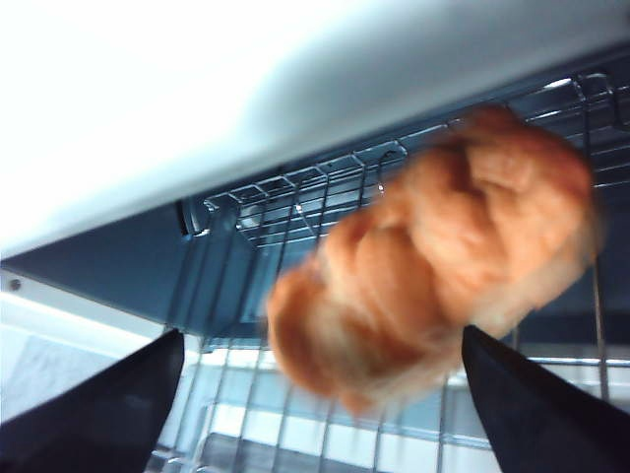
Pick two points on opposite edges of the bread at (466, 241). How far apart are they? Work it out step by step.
True size ≈ 10.8 cm
Edge pixels: (294, 383), (577, 151)
Size in the image = √((577 - 294)² + (383 - 151)²) = 366 px
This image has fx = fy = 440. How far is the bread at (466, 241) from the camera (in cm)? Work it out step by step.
Depth = focal length × true size / size in the image = 440 × 10.8 / 366 = 13.0 cm
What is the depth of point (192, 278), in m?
0.285
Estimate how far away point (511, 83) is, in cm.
7.0
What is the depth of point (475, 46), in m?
0.063
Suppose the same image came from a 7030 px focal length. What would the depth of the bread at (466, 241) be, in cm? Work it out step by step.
Depth = focal length × true size / size in the image = 7030 × 10.8 / 366 = 207.4 cm
